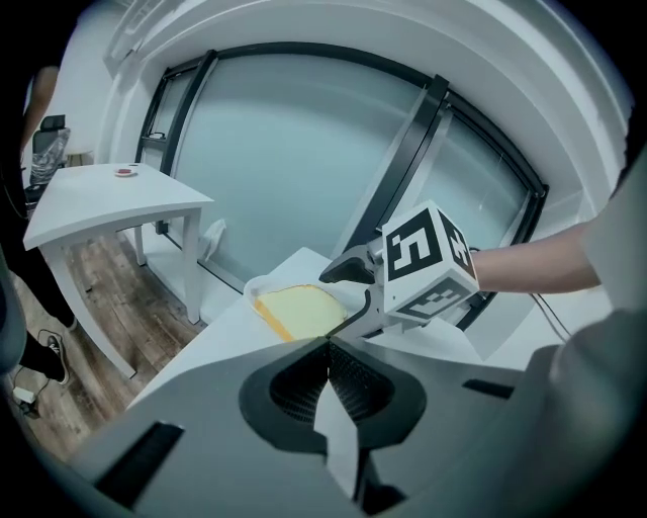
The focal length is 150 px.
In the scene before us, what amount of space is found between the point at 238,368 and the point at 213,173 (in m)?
1.245

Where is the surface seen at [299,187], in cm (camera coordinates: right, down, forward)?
(-13.6, -39.0, 76.6)

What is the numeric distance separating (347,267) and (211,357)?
231 mm

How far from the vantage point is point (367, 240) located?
2.272 ft

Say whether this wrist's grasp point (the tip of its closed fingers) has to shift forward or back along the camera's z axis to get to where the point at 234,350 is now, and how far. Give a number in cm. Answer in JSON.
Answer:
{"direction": "forward", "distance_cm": 4.6}

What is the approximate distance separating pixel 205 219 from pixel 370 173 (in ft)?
3.842

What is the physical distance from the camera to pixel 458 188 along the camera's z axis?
58.8 cm

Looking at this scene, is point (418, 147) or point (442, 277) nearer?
point (442, 277)

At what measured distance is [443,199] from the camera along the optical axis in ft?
2.066

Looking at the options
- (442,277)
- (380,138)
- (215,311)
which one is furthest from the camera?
(215,311)

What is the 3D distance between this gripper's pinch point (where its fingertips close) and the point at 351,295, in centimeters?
29.9

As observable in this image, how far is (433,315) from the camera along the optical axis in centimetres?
13.8

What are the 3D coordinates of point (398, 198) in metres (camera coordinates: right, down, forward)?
(0.336, -0.280, 0.627)

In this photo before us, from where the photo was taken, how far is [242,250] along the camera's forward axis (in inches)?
38.65

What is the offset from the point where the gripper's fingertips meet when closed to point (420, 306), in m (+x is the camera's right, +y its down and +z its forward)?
(0.077, -0.012, 0.011)

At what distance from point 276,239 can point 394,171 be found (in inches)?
28.52

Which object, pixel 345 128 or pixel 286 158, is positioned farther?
pixel 286 158

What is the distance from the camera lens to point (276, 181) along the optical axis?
77.9 cm

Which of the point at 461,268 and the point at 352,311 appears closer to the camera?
the point at 461,268

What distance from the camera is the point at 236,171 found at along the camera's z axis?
0.801m

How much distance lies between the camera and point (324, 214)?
789 mm

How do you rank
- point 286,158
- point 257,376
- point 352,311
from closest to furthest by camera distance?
point 257,376
point 352,311
point 286,158

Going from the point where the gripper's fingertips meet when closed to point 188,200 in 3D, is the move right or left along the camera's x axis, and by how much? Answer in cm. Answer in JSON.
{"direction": "left", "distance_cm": 48.2}

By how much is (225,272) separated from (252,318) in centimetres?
111.2

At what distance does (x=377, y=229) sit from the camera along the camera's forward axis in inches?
26.90

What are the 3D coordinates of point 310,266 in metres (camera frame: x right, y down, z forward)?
(-0.042, 0.019, 0.444)

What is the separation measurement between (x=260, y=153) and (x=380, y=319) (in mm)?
1001
